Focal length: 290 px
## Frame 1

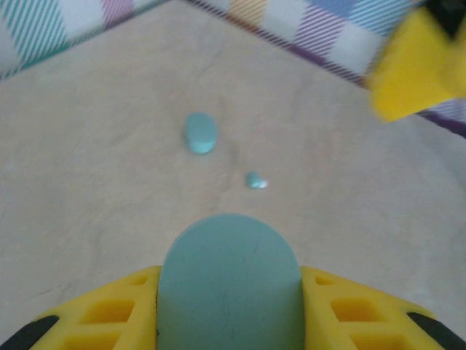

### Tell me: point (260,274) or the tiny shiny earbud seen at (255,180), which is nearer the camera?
Point (260,274), I think.

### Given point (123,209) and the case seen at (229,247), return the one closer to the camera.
The closer one is the case seen at (229,247).

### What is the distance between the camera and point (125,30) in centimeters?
Maybe 52.5 centimetres.

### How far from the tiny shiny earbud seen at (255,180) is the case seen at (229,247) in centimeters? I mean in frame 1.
It's about 29.2 centimetres.

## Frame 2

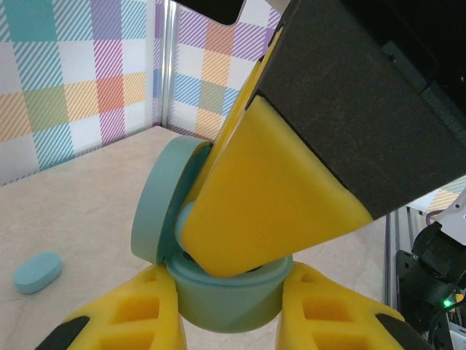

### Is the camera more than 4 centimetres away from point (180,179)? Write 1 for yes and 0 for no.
1

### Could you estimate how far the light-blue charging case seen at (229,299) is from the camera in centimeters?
Its depth is about 7.7 centimetres.

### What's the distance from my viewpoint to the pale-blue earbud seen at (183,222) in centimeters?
It's 7.5 centimetres away.

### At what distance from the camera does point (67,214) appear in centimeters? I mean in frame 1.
29.7 centimetres.

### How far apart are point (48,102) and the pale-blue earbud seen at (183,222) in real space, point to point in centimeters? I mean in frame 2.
My estimate is 67.1 centimetres.

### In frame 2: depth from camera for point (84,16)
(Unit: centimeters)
About 61.5 centimetres.

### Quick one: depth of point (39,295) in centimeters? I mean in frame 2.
Roughly 38.1 centimetres from the viewpoint.

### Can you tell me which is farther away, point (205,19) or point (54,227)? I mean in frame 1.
point (205,19)

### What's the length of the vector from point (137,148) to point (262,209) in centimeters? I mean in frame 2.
Roughly 76.7 centimetres.

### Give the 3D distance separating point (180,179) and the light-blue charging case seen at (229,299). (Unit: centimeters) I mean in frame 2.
3.5 centimetres

